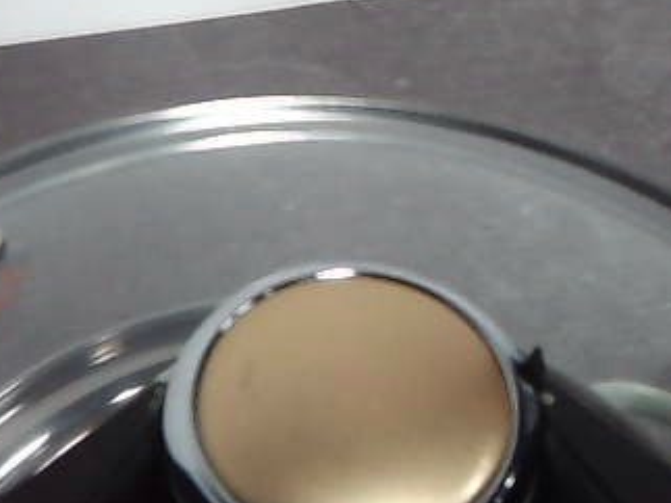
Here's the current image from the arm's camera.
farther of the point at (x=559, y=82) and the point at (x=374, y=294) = the point at (x=559, y=82)
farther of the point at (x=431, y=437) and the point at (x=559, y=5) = the point at (x=559, y=5)
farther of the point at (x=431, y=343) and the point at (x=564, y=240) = the point at (x=564, y=240)
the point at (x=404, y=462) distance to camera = 4 inches
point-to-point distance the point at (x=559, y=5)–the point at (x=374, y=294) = 30 inches
